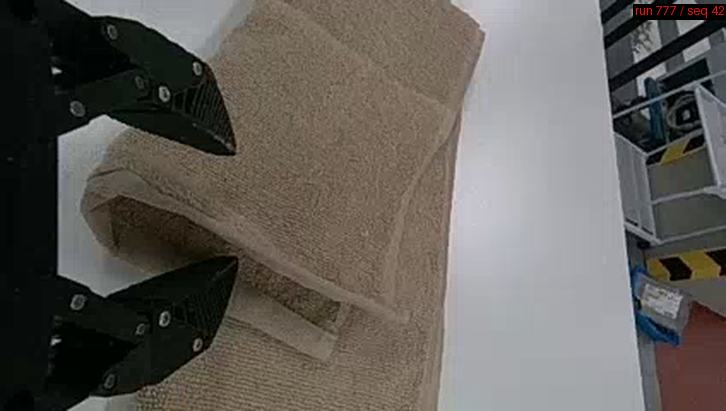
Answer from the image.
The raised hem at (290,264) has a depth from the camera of 193 millimeters.
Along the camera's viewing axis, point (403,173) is 262 millimeters out.
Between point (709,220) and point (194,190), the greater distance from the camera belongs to point (709,220).
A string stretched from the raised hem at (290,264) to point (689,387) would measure 2306 millimeters.
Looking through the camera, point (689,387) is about 1713 millimeters away.
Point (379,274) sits 229 millimeters from the camera.
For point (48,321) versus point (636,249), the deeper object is point (636,249).
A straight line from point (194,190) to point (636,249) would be 2213 millimeters long.
